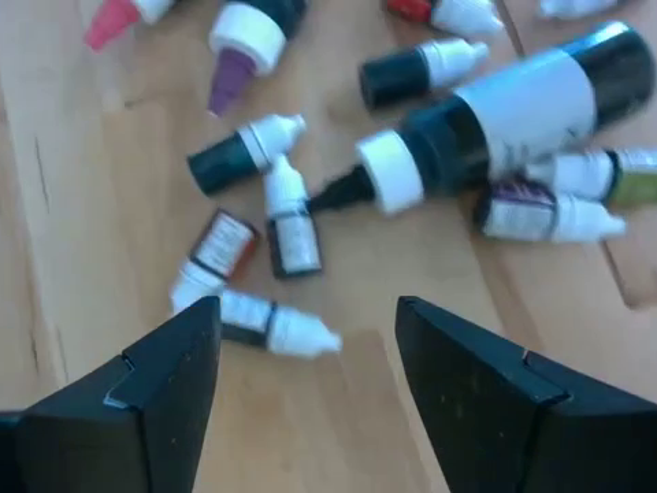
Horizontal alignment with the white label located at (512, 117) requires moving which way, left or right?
From what I can see, right.
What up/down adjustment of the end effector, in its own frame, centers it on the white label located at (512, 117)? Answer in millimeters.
Move 44 millimeters up.
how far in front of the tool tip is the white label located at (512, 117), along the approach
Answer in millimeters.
Approximately 53 millimeters.
